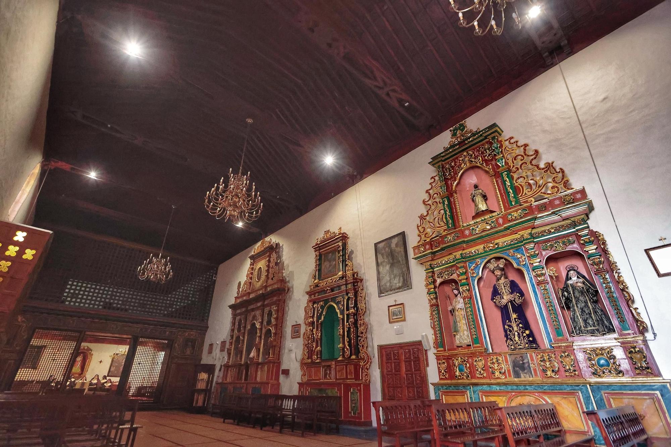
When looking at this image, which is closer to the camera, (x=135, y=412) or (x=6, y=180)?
(x=135, y=412)

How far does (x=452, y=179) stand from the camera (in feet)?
21.4

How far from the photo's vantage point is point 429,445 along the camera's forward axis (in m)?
4.65

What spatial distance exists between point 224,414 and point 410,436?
626 centimetres

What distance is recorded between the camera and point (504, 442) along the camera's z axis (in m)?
3.88

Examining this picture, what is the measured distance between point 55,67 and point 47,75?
103 centimetres

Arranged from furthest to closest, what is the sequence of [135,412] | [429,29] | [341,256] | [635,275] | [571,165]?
[341,256] > [429,29] > [571,165] > [635,275] > [135,412]

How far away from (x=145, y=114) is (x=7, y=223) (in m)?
5.09

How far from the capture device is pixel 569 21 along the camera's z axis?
5.54 meters

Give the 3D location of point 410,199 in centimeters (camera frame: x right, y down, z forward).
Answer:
(178, -56, 732)

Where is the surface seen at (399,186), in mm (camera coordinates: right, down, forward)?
(1581, -918, 7719)

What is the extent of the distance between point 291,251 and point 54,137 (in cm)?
730

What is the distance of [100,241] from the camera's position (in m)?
12.4

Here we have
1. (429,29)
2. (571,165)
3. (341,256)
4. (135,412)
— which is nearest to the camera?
(135,412)

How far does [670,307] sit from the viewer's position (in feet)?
12.5

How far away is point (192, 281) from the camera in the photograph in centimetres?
1436

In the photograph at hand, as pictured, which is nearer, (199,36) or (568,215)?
(568,215)

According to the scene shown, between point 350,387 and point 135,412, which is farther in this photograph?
point 350,387

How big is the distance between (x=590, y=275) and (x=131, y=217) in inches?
544

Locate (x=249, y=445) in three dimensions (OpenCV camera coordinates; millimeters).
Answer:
(-1301, 3375, 4711)

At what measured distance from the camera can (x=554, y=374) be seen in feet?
14.4

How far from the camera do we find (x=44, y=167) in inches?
356

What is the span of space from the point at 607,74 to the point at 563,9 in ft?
4.57
